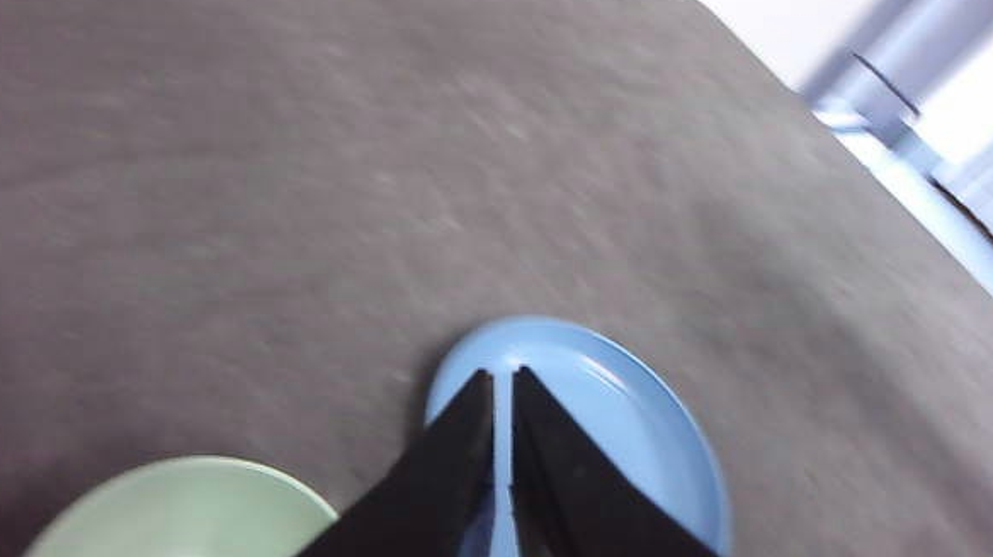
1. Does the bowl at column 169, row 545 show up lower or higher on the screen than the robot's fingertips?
In the image, the bowl at column 169, row 545 appears lower than the robot's fingertips.
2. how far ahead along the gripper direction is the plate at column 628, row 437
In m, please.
0.328 meters along the approach axis.
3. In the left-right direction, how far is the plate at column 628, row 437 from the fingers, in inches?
Estimate: 3.2 inches to the right.
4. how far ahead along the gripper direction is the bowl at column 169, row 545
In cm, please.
Still 16.7 centimeters.
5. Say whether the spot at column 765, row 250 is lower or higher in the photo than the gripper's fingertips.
In the photo, the spot at column 765, row 250 appears higher than the gripper's fingertips.
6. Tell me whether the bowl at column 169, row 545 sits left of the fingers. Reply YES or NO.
YES
